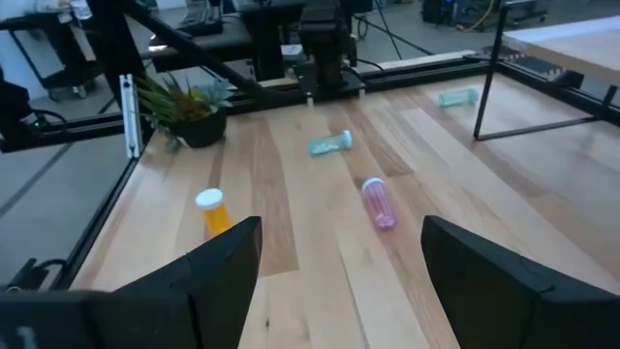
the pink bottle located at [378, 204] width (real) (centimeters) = 2.8
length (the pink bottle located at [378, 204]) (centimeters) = 6.3
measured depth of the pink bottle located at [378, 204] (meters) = 0.362
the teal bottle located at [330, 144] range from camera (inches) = 18.8
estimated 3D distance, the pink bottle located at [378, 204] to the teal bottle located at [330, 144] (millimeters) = 147
